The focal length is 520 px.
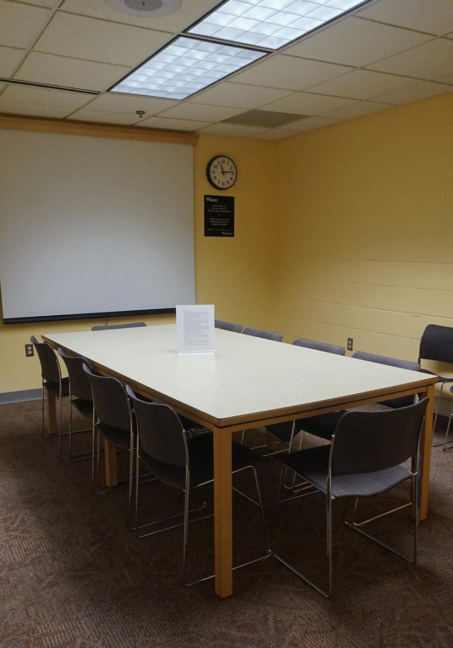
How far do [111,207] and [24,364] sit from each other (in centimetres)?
185

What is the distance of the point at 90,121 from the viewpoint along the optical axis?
5338 millimetres

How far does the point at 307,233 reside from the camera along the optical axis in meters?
6.05

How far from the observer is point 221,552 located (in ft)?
7.08

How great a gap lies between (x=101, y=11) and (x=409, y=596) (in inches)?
126

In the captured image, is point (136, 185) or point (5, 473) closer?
point (5, 473)

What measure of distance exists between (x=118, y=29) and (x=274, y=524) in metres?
2.90

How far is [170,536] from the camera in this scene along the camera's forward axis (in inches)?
106

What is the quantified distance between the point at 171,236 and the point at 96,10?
3203 mm

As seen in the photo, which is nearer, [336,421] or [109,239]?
[336,421]

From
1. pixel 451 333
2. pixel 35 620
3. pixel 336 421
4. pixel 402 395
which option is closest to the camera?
pixel 35 620

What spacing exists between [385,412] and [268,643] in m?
1.00

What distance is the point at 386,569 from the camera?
2.38 meters

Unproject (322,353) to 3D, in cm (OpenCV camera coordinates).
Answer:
(63, 19, 340)

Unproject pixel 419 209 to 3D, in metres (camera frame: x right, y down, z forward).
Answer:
(1.71, -1.01, 4.64)

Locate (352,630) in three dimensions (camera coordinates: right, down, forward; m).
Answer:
(0.49, 1.20, 1.99)

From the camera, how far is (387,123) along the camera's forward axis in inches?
192

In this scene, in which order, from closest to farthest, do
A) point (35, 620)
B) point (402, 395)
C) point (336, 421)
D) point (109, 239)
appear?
point (35, 620)
point (402, 395)
point (336, 421)
point (109, 239)

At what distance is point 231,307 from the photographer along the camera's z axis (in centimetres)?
645

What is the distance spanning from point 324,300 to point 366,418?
3808mm

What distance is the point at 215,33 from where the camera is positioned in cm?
314

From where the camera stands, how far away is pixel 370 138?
5071mm

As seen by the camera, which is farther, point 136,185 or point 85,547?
point 136,185
